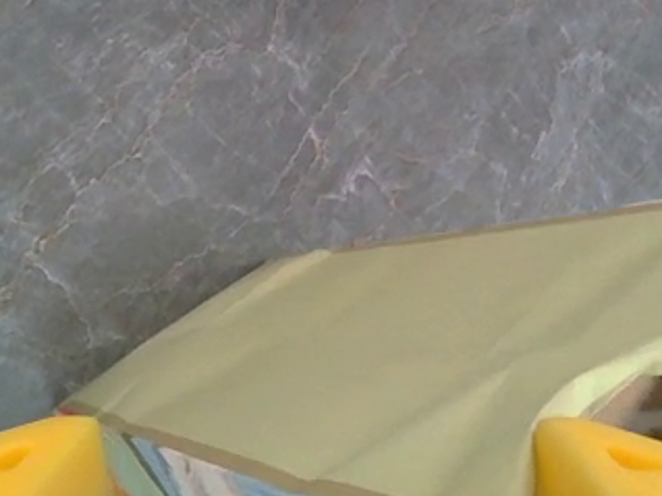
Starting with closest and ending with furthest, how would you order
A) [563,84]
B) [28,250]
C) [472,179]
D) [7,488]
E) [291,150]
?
[7,488]
[28,250]
[291,150]
[472,179]
[563,84]

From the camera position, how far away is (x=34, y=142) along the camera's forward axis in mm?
321

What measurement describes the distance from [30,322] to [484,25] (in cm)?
28.6

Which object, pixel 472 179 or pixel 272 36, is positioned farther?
pixel 472 179

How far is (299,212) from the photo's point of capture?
0.38m

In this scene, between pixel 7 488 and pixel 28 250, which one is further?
pixel 28 250

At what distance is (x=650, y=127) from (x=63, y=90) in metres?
0.36

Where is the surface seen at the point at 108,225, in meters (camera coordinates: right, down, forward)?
(-0.091, -0.010, 0.333)

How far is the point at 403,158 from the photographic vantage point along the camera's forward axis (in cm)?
41.1

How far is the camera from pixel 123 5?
0.34 meters

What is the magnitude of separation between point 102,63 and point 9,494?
0.29 metres

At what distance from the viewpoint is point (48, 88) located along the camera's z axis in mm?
325

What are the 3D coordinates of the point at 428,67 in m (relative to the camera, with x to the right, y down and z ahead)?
(0.052, -0.096, 0.425)

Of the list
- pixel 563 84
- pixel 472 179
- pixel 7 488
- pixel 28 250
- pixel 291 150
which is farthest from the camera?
pixel 563 84

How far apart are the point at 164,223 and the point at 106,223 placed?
2.5 cm

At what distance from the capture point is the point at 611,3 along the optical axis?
1.657 ft

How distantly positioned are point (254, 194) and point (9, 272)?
11.0 cm

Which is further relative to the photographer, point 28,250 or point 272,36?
point 272,36

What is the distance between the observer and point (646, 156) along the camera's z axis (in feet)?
1.65

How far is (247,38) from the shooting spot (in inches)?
14.69

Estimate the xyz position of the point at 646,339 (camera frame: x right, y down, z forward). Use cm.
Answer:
(4.2, 1.2, 11.2)

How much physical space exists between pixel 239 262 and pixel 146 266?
0.04m

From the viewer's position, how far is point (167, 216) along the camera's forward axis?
346 mm
